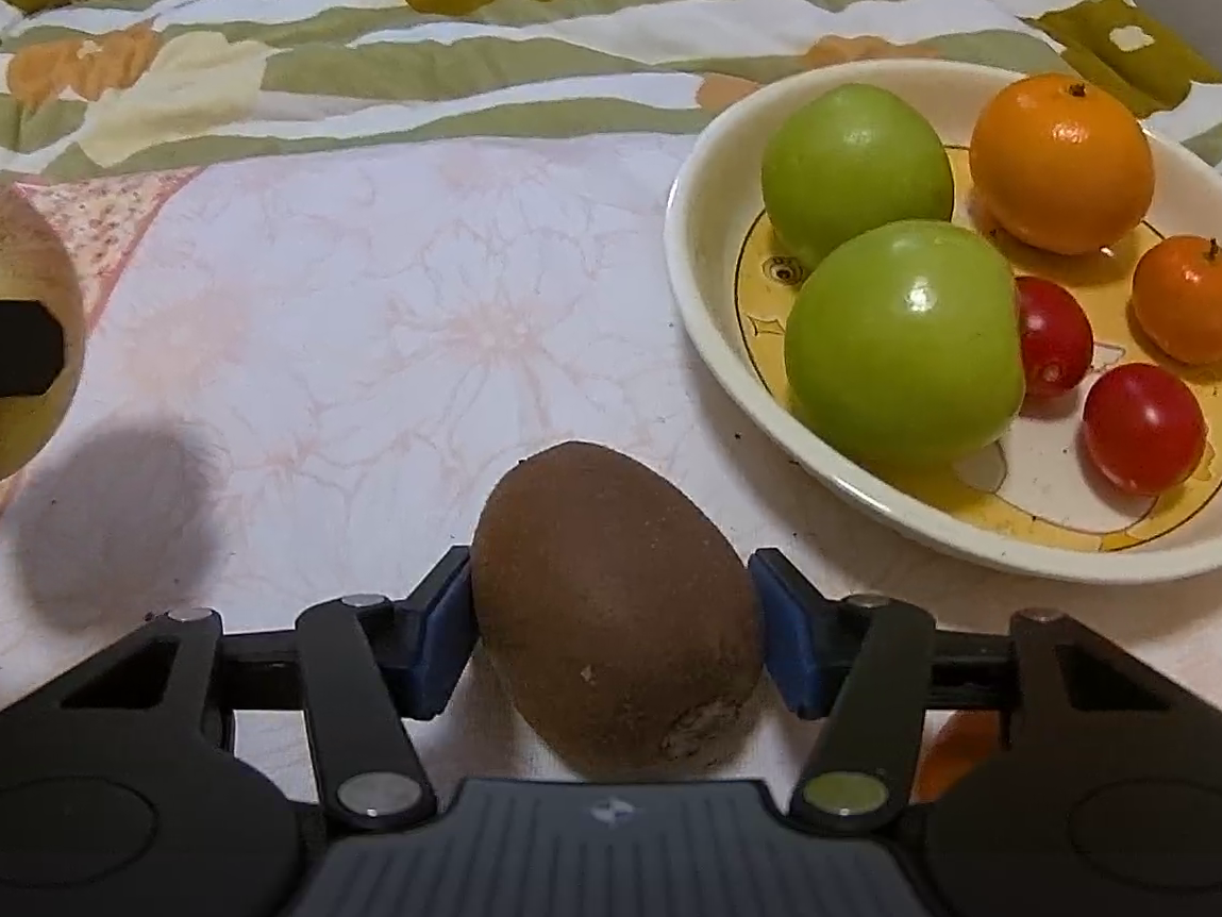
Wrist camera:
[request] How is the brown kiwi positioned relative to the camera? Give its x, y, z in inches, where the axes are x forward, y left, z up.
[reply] [4.5, 0.0, -1.3]
